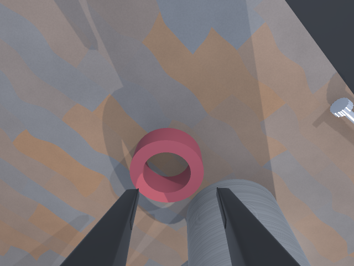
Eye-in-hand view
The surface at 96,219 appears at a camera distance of 8.0 inches.
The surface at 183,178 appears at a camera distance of 6.8 inches.
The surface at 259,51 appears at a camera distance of 5.7 inches.
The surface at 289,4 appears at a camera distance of 5.3 inches.
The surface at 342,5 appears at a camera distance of 5.3 inches.
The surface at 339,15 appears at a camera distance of 5.4 inches.
